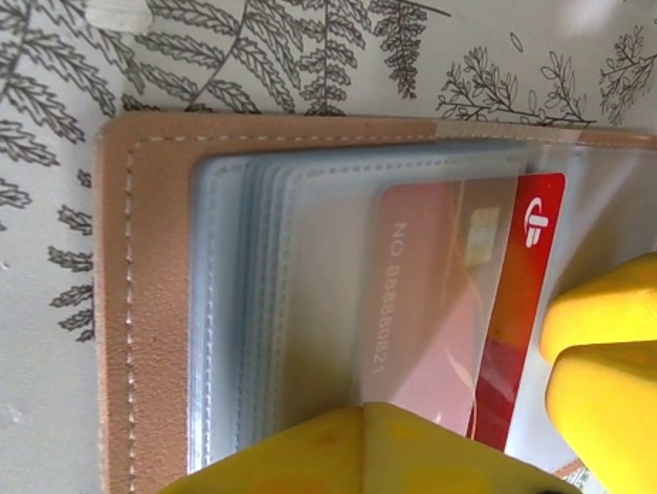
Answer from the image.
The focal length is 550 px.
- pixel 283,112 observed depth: 0.08 m
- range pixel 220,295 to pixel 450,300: 0.05 m
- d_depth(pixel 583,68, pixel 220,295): 0.05 m
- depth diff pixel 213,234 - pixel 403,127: -0.02 m
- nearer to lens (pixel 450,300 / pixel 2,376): Pixel 2,376
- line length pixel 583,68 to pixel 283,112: 0.08 m
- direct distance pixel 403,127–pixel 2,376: 0.07 m
